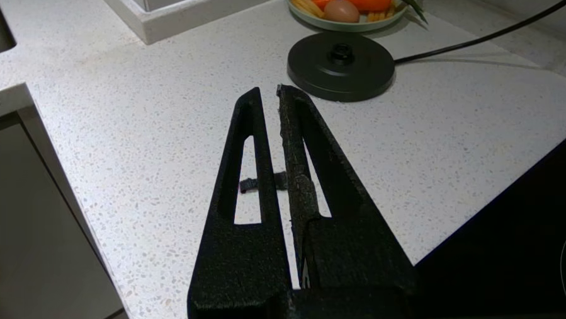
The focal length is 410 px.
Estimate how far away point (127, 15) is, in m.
0.65
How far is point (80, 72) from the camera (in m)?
0.58
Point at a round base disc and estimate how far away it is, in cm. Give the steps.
Pixel: (339, 63)
Edge pixels: (287, 62), (394, 71)
Apparent size = √((394 − 287)² + (71 − 62)²) = 107 px
Real size ≈ 13.9 cm
Distance from the camera = focal length × real size / apparent size = 410 × 13.9 / 107 = 53.3 cm
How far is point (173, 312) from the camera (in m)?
0.33
